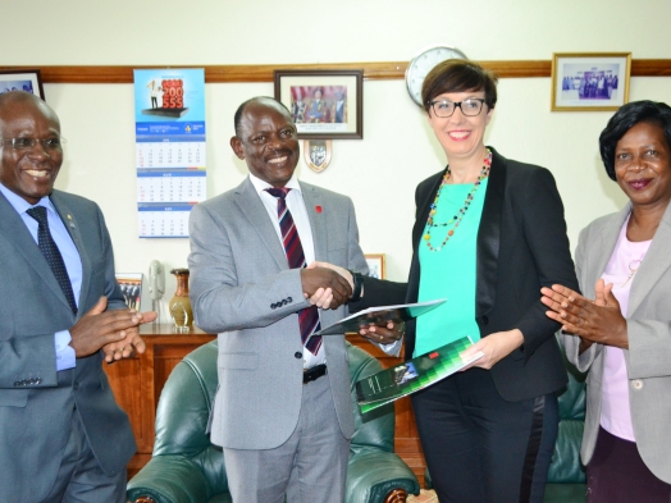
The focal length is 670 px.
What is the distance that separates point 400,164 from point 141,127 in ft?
5.28

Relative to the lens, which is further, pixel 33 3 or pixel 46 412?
pixel 33 3

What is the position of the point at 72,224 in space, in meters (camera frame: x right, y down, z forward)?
(-0.71, -0.07, 1.83)

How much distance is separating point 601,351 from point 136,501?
167 centimetres

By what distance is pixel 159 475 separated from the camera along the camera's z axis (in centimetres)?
255

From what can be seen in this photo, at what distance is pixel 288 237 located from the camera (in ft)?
6.56

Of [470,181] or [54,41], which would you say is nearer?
[470,181]

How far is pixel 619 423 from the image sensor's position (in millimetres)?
1786

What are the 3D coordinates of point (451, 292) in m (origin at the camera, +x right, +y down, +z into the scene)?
(0.32, 0.11, 1.83)

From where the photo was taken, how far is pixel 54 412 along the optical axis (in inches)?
65.3

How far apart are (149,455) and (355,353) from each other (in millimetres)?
1606

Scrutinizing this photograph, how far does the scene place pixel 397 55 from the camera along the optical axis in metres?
4.04

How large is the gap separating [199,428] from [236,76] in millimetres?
2210

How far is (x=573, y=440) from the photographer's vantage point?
2.96m

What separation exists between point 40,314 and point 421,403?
3.37 ft

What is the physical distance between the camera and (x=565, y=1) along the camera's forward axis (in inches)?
156

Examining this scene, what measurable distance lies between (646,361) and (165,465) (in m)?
1.86

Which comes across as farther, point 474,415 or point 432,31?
point 432,31

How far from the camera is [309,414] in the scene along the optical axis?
192 centimetres

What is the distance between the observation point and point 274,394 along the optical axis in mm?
1876

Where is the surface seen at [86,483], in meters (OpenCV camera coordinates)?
(-0.64, 0.60, 1.74)
